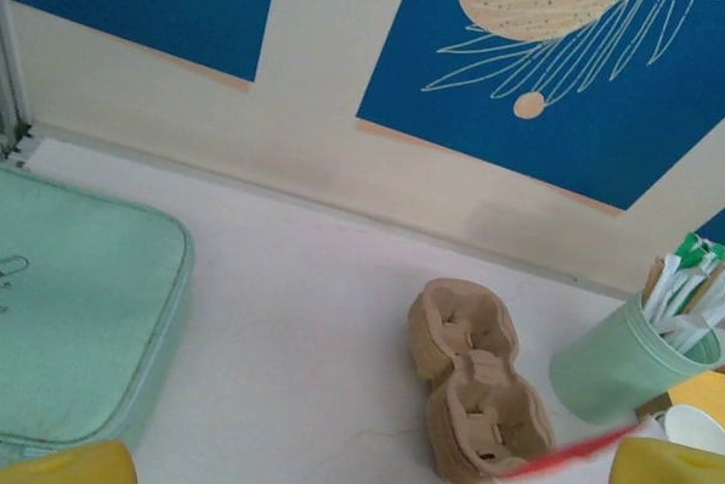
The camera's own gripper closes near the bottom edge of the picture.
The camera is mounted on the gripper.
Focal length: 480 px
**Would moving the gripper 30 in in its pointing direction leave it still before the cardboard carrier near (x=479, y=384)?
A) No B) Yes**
A

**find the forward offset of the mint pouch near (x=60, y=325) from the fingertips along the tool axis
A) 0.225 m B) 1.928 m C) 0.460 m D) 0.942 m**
A

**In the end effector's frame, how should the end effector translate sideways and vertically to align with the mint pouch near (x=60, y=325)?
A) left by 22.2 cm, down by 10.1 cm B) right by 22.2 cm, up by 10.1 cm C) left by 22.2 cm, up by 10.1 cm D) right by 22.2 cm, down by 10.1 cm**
A

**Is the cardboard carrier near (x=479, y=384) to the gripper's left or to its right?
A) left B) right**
B

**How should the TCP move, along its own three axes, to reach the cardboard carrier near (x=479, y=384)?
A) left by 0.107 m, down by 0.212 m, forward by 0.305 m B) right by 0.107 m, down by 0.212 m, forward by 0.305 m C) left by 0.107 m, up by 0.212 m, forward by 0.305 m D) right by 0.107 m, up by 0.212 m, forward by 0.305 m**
B

